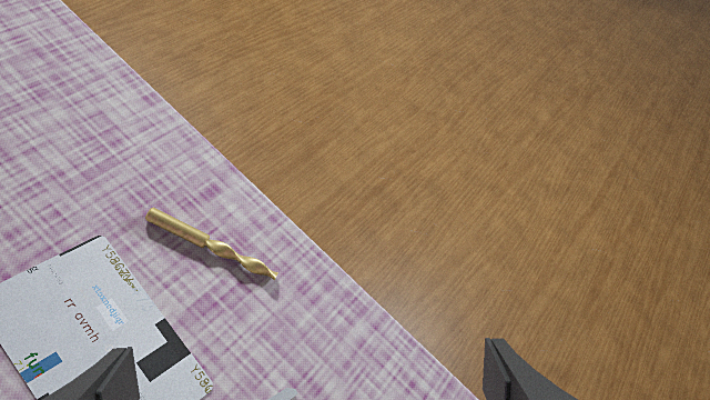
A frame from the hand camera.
**Question:** How much farther off is point (x=84, y=182) than point (x=59, y=342) (centimeters)? No need to be exact. Write numbers in words.
**Answer:** Four centimetres.

**Question:** How much farther off is point (x=358, y=133) than point (x=292, y=252) (centimeters)? No need to be exact. Write numbers in words.
**Answer:** One hundred five centimetres.

**Question:** How much farther off is point (x=242, y=15) than the card @ (x=91, y=320) (centimeters)? No need to be exact. Write numbers in words.
**Answer:** One hundred seventeen centimetres.

